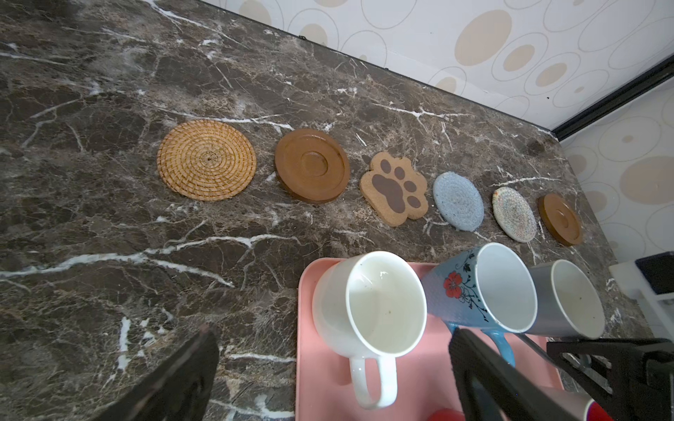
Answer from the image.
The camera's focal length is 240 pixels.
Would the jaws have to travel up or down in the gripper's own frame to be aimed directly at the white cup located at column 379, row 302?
down
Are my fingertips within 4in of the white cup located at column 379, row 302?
no
